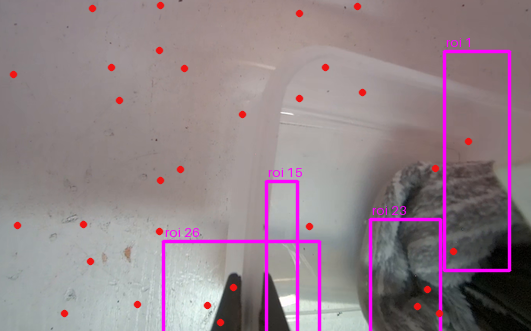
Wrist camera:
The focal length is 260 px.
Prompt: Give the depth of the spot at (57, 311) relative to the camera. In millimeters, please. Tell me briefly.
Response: 135 mm, roughly.

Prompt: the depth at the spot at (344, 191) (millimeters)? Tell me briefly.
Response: Looks like 168 mm.

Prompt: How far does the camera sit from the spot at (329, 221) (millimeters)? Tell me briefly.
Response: I'd estimate 168 mm.

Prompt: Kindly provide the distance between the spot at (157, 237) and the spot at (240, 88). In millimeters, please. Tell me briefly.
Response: Straight line: 93 mm.

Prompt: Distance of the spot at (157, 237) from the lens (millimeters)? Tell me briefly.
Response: 146 mm, roughly.

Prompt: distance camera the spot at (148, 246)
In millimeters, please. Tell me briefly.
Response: About 145 mm from the camera.

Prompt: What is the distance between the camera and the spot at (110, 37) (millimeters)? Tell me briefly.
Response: Approximately 131 mm.

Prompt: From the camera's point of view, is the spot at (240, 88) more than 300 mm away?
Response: No.

